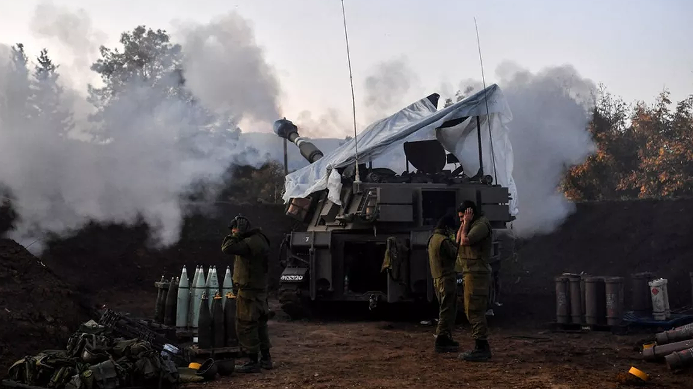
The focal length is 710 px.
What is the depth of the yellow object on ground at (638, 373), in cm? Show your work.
Endpoints: (629, 369), (648, 379)
Actual size: about 21.3 cm
Size in the image = sqrt((648 - 629)^2 + (379 - 369)^2) = 21 px
Distance = focal length * actual size / size in the image = 710 * 21.3 / 21 = 720.1 cm
